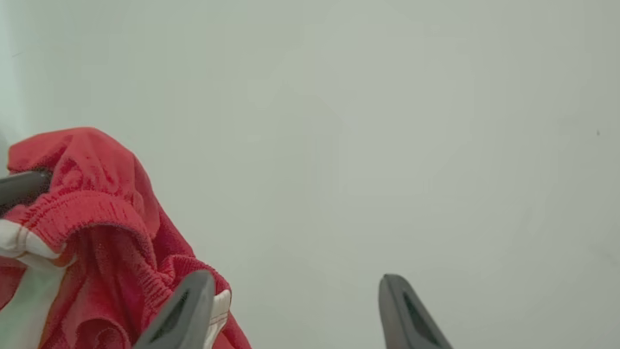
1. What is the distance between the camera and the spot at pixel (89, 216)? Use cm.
About 17.8 centimetres from the camera.
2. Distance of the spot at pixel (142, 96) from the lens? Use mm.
792 millimetres or so.
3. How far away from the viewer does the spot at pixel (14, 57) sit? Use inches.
35.1 inches or so.
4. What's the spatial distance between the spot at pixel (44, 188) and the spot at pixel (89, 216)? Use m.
Roughly 0.036 metres in a straight line.
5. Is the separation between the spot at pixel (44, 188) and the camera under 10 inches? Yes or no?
yes
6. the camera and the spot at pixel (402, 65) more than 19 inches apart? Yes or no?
yes
